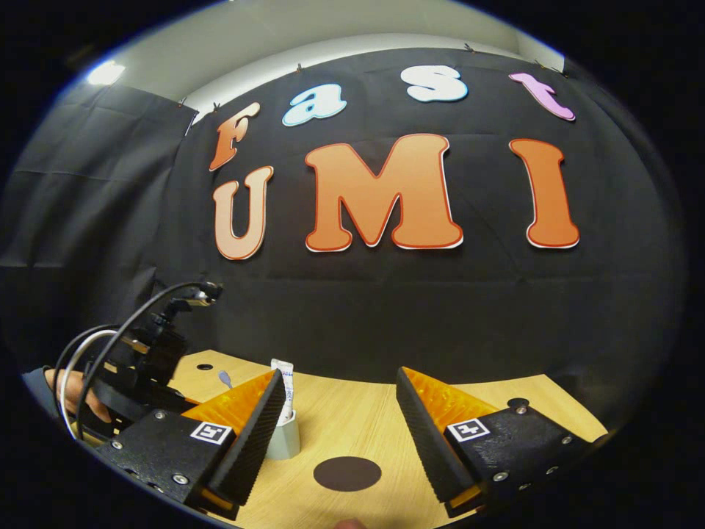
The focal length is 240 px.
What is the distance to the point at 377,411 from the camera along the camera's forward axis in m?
0.39

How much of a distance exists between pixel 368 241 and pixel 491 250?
0.27 metres

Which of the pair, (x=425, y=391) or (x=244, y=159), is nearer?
(x=425, y=391)

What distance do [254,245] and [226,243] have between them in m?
0.14

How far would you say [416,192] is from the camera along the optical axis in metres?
0.48

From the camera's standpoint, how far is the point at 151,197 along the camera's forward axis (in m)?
0.74

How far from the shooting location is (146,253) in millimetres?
737

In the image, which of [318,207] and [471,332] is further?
[318,207]

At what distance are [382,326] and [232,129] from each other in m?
1.02

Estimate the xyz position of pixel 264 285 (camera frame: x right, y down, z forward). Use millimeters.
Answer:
(-249, 66, 628)

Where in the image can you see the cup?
[284, 433]

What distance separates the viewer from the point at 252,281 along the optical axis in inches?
25.35

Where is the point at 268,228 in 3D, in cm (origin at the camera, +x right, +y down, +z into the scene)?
(-23.5, -11.5, 62.5)

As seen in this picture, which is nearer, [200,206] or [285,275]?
[285,275]

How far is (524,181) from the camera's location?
384 millimetres

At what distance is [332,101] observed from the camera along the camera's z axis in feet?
1.90

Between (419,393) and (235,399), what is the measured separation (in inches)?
3.91

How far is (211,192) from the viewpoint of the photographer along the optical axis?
0.74m
